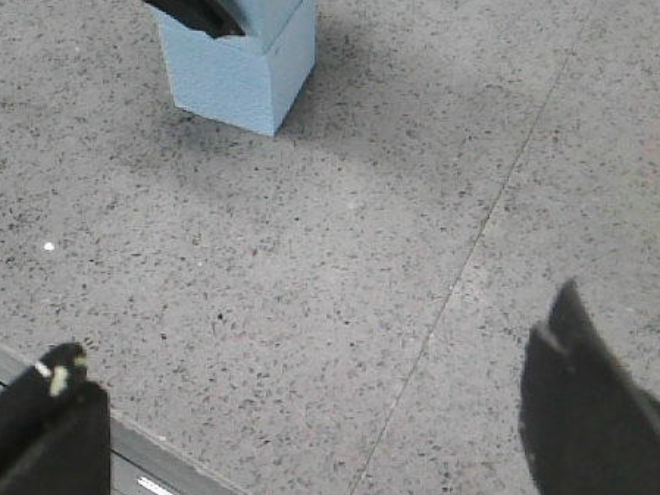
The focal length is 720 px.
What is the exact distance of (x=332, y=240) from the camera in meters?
0.350

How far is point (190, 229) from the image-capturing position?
35.1 centimetres

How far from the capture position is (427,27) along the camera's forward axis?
0.430 metres

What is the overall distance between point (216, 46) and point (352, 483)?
203 millimetres

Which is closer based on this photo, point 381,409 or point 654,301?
point 381,409

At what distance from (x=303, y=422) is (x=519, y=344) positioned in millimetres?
100

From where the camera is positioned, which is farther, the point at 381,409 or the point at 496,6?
the point at 496,6

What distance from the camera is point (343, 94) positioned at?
15.73 inches

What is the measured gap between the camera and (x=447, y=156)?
37.9 cm

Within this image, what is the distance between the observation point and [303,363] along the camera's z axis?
1.041 ft

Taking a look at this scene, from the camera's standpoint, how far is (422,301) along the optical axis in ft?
1.098

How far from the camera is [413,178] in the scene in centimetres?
37.1

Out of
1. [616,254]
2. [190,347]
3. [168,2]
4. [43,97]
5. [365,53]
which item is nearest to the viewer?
[168,2]

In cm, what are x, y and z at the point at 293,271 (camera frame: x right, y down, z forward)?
(-1.7, 1.1, 34.1)

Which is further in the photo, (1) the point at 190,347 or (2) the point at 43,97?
(2) the point at 43,97

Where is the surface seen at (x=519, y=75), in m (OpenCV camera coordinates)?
(0.107, -0.098, 0.411)

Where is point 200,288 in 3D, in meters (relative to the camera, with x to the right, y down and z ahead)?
(-0.060, 0.019, 0.334)

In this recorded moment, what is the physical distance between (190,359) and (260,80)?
13.6 cm

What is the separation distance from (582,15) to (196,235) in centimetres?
27.2

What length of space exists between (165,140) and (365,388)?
0.169 m

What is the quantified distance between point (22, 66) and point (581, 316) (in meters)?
0.323

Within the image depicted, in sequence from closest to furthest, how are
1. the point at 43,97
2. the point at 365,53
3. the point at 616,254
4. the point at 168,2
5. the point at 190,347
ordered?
1. the point at 168,2
2. the point at 190,347
3. the point at 616,254
4. the point at 43,97
5. the point at 365,53

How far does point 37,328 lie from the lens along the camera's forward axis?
32.1 centimetres
